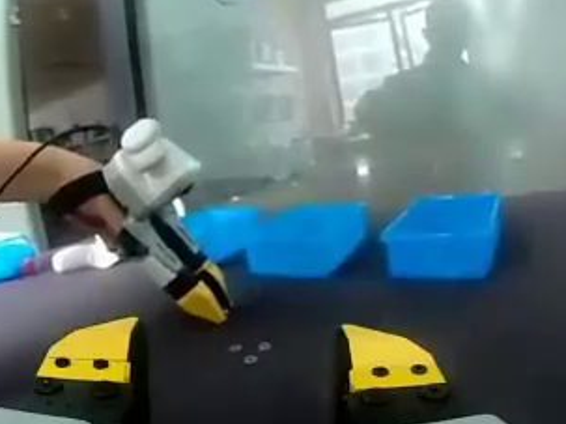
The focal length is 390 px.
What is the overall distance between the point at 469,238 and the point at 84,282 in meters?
0.493

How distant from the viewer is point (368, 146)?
727 mm

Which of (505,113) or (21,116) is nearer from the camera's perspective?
(505,113)

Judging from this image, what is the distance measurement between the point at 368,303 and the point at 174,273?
18.0 cm

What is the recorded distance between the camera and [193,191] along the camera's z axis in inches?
40.05

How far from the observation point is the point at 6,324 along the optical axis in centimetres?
37.6

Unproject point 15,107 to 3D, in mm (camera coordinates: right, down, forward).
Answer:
(-1251, -445, 1504)

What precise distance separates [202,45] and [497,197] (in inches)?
28.87

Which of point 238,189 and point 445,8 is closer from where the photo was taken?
point 445,8

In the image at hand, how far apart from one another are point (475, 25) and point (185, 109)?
27.62 inches

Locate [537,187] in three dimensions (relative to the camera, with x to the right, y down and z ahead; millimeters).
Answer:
(438, -22, 582)

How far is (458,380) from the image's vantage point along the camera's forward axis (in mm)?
222

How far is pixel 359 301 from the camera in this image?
37.2 centimetres

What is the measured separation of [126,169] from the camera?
32.8 cm

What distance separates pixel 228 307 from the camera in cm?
39.0

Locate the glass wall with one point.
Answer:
[452, 15]

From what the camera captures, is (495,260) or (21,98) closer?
(495,260)

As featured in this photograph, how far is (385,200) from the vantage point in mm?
743

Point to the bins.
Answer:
[436, 234]
